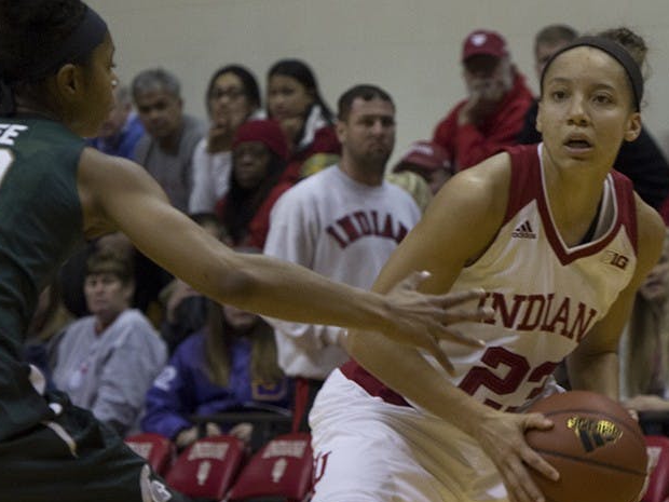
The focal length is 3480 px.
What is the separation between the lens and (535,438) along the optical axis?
7.51 m

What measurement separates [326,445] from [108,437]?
4.98 ft

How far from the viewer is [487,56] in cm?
1658

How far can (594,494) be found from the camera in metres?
7.57

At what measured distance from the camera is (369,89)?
14014 mm

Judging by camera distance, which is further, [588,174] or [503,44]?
[503,44]

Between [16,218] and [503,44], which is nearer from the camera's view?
[16,218]

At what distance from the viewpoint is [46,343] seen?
1684 centimetres

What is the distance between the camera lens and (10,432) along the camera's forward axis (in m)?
6.63

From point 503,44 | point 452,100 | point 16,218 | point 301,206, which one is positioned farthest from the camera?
point 452,100

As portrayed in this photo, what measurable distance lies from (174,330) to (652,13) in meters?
4.11

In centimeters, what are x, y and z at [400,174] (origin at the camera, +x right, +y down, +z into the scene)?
(30, -34, 1548)

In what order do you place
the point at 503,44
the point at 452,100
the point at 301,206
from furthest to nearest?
the point at 452,100 → the point at 503,44 → the point at 301,206

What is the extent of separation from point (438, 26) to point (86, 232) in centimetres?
1324

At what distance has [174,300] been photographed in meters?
16.1

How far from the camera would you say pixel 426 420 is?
833 cm

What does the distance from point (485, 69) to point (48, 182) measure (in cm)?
989

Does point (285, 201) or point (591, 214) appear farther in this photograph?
point (285, 201)

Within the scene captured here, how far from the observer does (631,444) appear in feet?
25.2

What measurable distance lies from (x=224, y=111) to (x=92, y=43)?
10.6m

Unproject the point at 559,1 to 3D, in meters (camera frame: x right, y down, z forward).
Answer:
(1.25, -1.39, 19.37)

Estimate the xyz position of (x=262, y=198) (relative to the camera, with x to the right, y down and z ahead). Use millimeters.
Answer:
(-341, -251, 16531)

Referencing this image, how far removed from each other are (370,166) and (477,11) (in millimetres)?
6285
